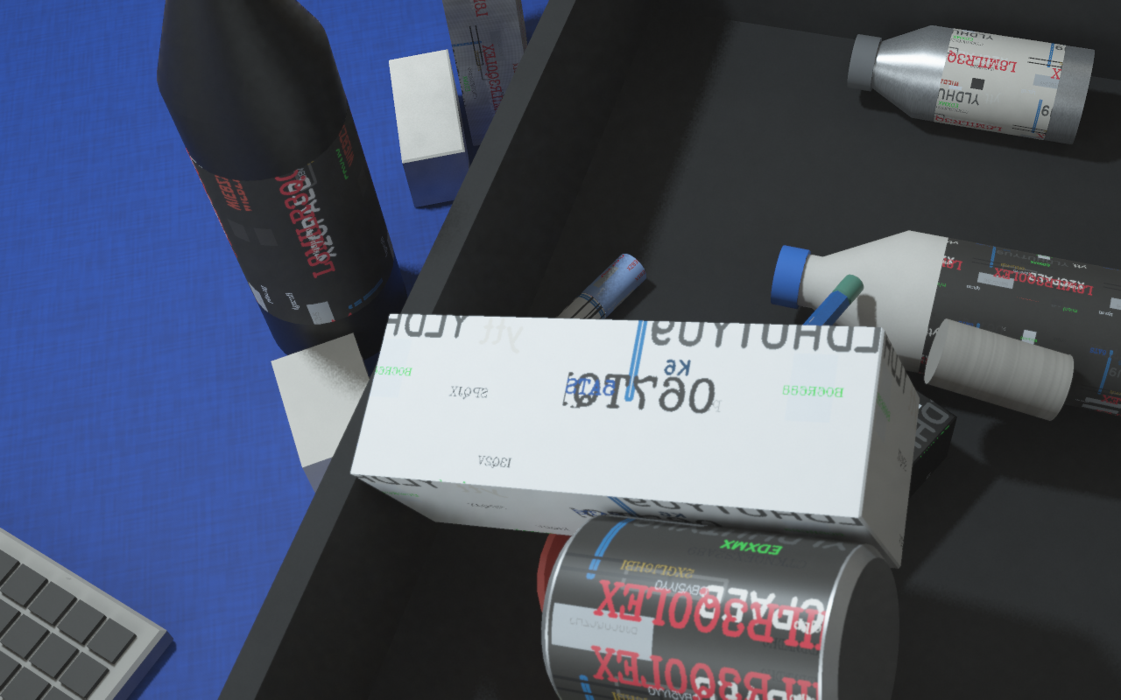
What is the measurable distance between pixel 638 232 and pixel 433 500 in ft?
0.828

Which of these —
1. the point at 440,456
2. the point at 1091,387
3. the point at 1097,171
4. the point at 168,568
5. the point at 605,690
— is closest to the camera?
the point at 605,690

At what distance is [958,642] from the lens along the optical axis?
624 mm

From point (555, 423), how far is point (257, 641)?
139mm

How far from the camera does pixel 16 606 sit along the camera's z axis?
0.666 metres

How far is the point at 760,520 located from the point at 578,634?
0.076 meters

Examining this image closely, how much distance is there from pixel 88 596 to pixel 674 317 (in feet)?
1.053

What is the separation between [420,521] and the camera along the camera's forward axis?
0.652m

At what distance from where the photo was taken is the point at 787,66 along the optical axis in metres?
0.832

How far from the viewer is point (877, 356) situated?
48.8 centimetres

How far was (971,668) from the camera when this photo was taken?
2.023ft

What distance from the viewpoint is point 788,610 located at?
457 millimetres

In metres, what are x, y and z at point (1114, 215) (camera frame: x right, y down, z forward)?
(0.294, -0.071, 0.747)

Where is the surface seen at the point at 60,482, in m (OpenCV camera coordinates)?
(-0.255, 0.068, 0.720)

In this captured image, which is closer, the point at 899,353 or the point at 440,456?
the point at 440,456

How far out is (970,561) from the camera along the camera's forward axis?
64.5 cm

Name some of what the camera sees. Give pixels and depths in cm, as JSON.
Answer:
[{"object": "bottle", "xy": [977, 80], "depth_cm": 75.2}]

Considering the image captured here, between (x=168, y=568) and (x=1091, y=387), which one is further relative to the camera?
(x=168, y=568)
